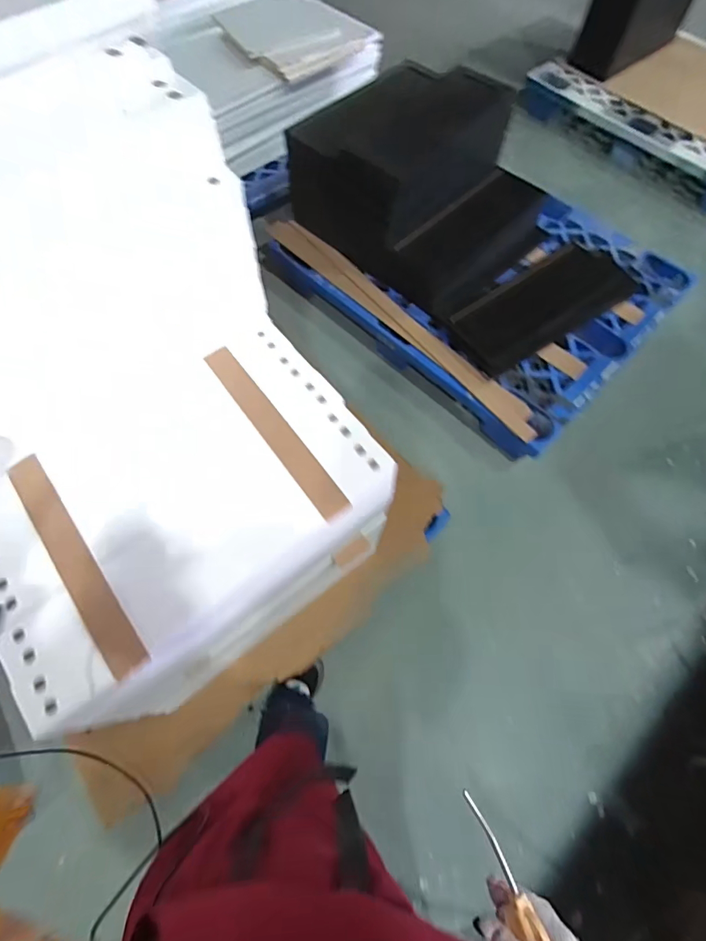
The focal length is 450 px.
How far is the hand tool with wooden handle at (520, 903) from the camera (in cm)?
43.6
